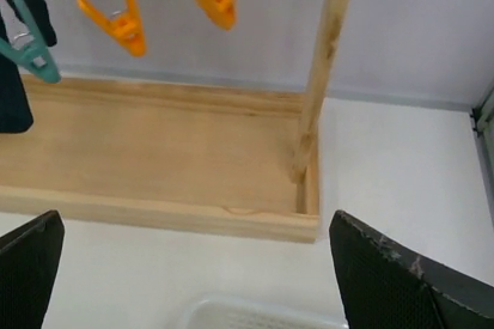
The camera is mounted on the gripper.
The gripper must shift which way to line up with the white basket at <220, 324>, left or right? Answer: From what I can see, right.
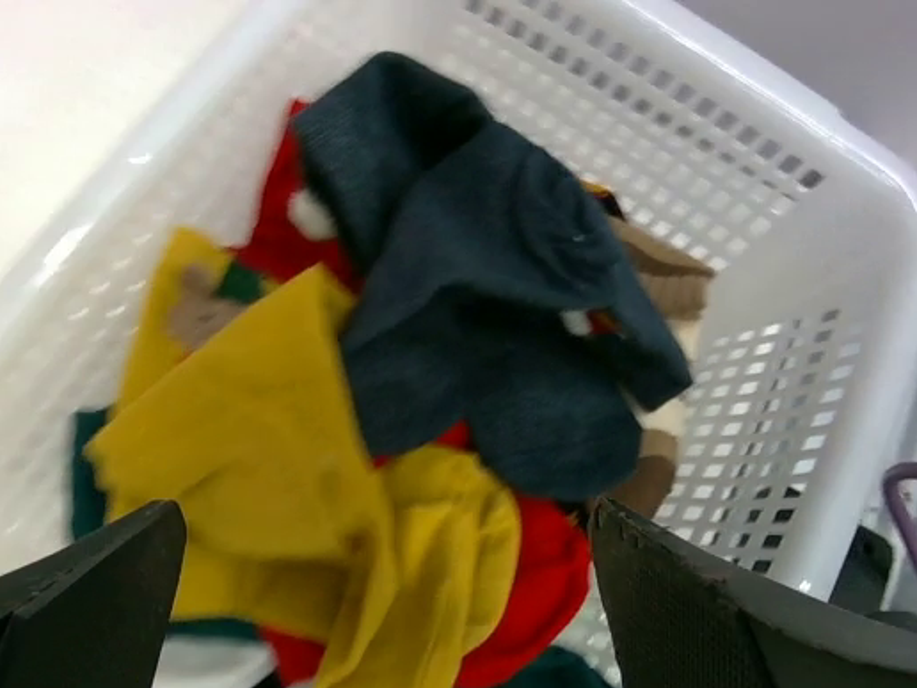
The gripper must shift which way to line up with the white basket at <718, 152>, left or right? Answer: From what I can see, right.
